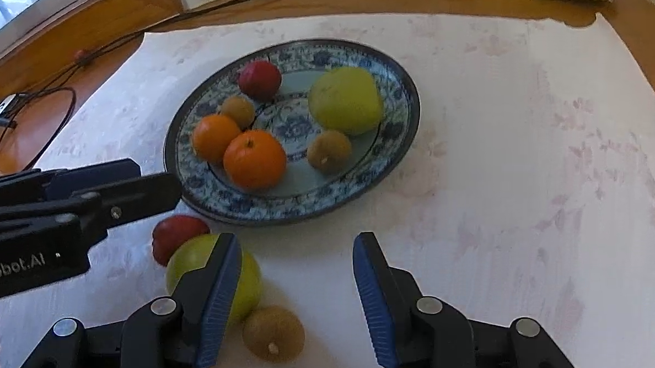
<question>Which is longer, physically speaking: the yellow-green fruit @ (x=342, y=99) or the kiwi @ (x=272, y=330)?</question>
<answer>the yellow-green fruit</answer>
<question>i need to know: does the kiwi go farther from the camera or closer to the camera when it's moved to the yellow-green fruit @ (x=342, y=99)?</question>
<answer>farther</answer>
<question>Which way, up or down in the image, would the yellow-green fruit @ (x=342, y=99) have to slide to end up at the kiwi?</question>
<answer>down</answer>
<question>In the wrist camera image, does the tan round fruit @ (x=238, y=109) need to be moved right or left to be at the yellow-green fruit @ (x=342, y=99)?</question>
<answer>right</answer>
<question>On screen, relative to the tan round fruit @ (x=238, y=109), is the kiwi up or down?</question>
<answer>down</answer>
<question>If the robot picked up the kiwi and set it down at the tan round fruit @ (x=238, y=109), would the object move farther from the camera or closer to the camera?</question>
<answer>farther</answer>
